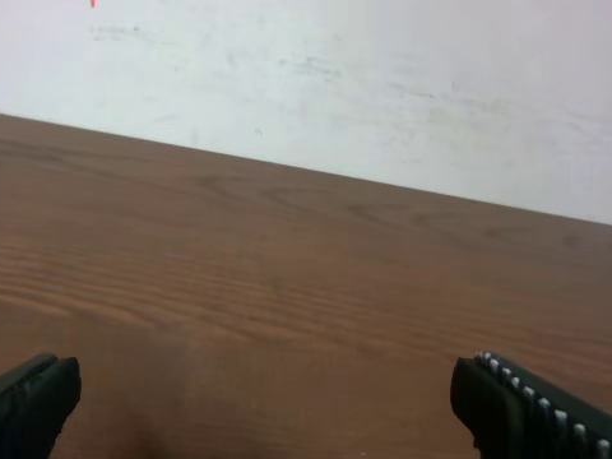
<question>distance camera the surface at (400,282)
In mm, please. Return JSON.</question>
<answer>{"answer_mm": 434}</answer>
<question>How far does the surface at (116,139) lie from the point of view of this shot? In mm, please. Return JSON.</question>
<answer>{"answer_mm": 554}</answer>
<question>From where this photo was taken, how far away is the surface at (545,439)? In mm, please. Return JSON.</question>
<answer>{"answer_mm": 72}</answer>
<question>I'm wondering how far the surface at (109,338) is from the surface at (400,282). In mm, please. Return JSON.</question>
<answer>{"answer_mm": 282}</answer>
<question>Quick one: depth of the surface at (528,186)? In mm, please. Return JSON.</question>
<answer>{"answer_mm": 668}</answer>
<question>Please compare the surface at (559,109) and the surface at (298,328) and say which is nearer to the camera. Return JSON.</question>
<answer>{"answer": "surface at (298,328)"}</answer>
<question>Estimate the distance between the camera and the surface at (109,338). In mm, please. Return JSON.</question>
<answer>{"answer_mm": 283}</answer>
